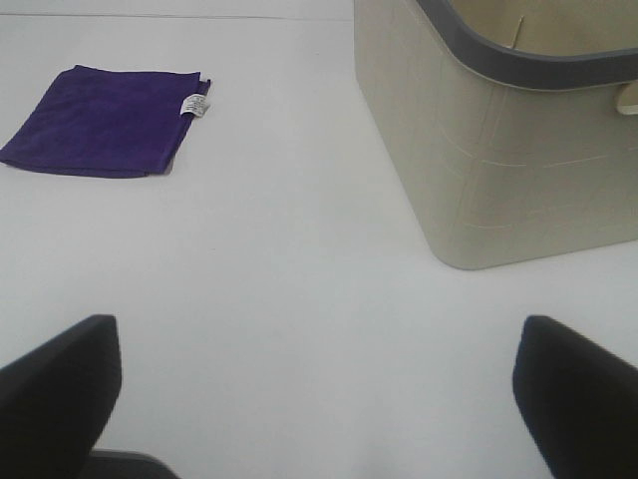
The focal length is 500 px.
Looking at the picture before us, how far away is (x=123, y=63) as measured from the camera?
638 millimetres

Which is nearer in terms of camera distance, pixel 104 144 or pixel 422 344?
pixel 422 344

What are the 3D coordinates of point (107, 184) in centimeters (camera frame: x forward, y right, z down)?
(50.3, -21.2, -3.8)

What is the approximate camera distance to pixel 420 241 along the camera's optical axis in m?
0.45

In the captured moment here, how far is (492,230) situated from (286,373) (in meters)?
0.19

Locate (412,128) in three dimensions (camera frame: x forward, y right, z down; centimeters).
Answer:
(41.9, 7.8, -7.9)

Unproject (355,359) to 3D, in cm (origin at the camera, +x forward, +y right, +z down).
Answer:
(38.1, 2.8, 10.5)

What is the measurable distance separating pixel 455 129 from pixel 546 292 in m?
0.18

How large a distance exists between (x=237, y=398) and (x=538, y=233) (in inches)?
10.44

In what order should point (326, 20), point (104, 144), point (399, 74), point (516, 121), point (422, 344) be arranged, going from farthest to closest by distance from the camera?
point (326, 20)
point (104, 144)
point (399, 74)
point (422, 344)
point (516, 121)

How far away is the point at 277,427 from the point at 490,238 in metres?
0.21

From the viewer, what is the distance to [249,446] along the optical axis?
0.34 meters

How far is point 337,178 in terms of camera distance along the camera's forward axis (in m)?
0.51

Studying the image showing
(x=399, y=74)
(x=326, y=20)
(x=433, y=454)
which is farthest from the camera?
(x=326, y=20)

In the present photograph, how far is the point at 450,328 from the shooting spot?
397 mm

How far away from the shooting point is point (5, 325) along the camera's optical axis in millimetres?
404

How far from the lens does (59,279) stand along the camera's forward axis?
0.43 metres

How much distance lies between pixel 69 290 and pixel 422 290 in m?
0.30

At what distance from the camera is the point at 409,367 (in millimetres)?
377

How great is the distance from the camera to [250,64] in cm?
63.5

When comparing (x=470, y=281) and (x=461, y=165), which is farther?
(x=470, y=281)

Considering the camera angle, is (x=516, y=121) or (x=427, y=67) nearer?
(x=516, y=121)

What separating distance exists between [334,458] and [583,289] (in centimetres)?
24.7
